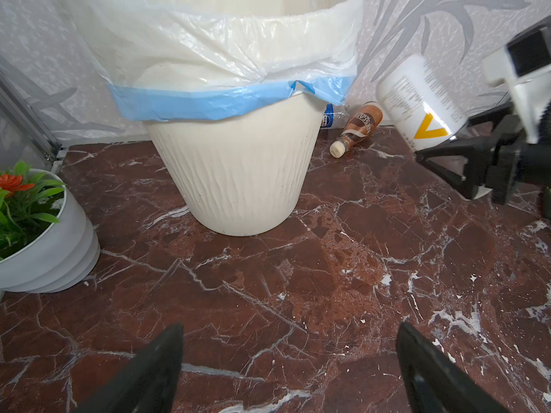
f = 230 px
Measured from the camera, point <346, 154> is 531 mm away.
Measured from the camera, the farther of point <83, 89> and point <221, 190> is point <83, 89>.
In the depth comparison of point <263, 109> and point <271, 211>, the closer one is point <263, 109>.
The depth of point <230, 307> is 338 mm.
